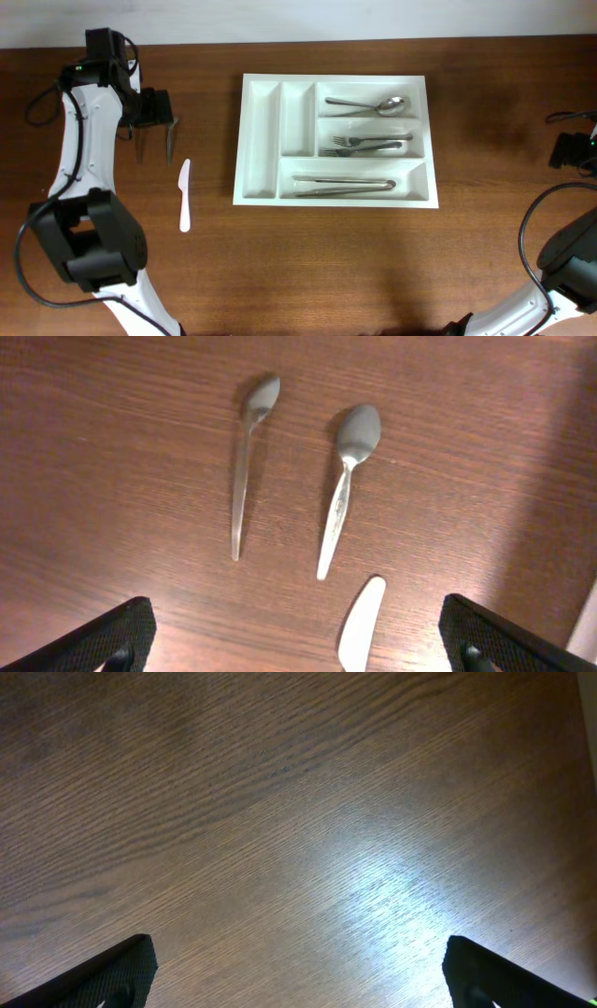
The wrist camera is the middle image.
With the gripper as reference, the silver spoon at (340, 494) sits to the right.
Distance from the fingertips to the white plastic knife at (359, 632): 16.6 cm.
